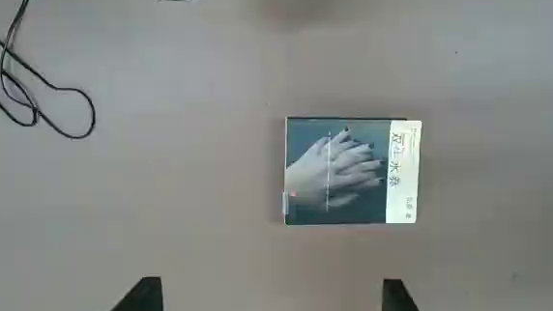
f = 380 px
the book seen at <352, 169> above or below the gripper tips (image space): above
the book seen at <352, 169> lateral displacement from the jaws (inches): right: 3.5
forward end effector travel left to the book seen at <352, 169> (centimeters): 42.7
